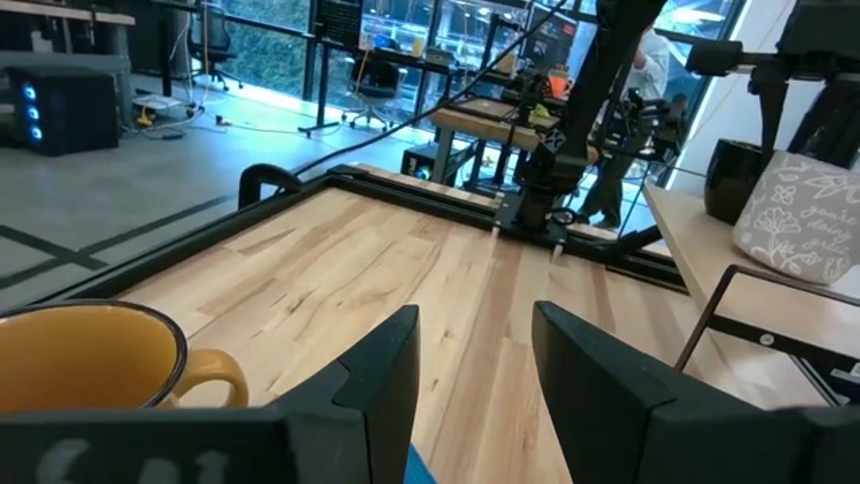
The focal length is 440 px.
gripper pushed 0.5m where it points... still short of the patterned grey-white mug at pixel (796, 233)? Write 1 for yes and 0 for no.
0
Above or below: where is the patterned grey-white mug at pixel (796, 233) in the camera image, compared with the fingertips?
above
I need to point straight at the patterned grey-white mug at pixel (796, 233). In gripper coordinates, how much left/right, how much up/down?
300mm right, then 60mm down
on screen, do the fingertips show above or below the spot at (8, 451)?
above
